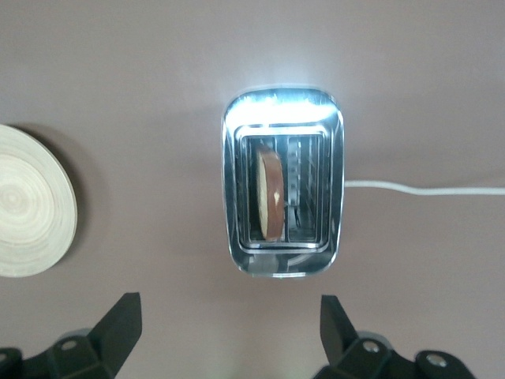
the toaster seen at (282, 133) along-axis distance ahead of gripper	22 centimeters
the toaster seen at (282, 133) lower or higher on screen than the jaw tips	Higher
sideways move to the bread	Right by 3 centimeters
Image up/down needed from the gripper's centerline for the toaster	Up
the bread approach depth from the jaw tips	18 centimeters
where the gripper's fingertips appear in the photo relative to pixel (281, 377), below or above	Above
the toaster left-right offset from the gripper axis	Right by 5 centimeters
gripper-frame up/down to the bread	Up by 5 centimeters
